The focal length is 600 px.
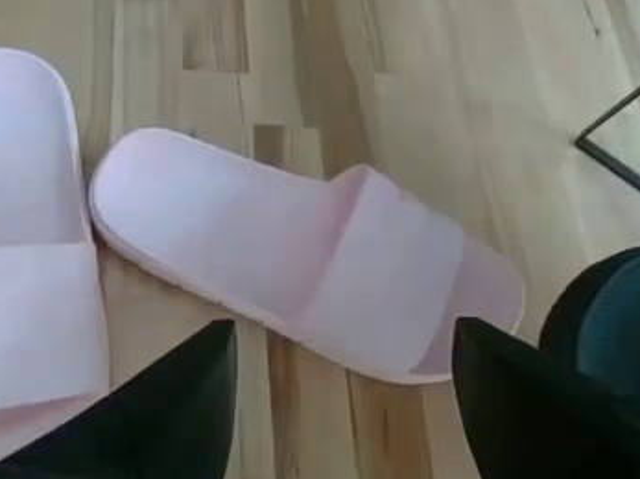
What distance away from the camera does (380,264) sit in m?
0.30

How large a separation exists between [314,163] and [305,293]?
0.373 feet

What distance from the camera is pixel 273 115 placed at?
391mm

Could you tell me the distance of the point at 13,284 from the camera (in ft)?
0.84

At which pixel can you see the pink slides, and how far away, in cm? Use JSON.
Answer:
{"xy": [305, 268], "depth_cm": 31.6}

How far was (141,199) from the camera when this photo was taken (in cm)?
31.1

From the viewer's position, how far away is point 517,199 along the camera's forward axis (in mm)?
415

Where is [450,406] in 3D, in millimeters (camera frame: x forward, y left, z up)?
(346, -75, -96)

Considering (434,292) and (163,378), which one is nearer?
(163,378)

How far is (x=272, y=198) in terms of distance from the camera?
33.5cm

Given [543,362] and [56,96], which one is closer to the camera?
[543,362]

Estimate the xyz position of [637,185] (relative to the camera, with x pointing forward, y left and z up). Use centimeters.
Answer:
(44.3, -23.1, 4.0)

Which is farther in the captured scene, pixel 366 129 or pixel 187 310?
pixel 366 129

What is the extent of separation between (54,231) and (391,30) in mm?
280

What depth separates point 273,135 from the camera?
1.263 feet

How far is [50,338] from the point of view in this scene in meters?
0.26

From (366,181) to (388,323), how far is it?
7.4 cm

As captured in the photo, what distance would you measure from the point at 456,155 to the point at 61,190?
0.835 ft
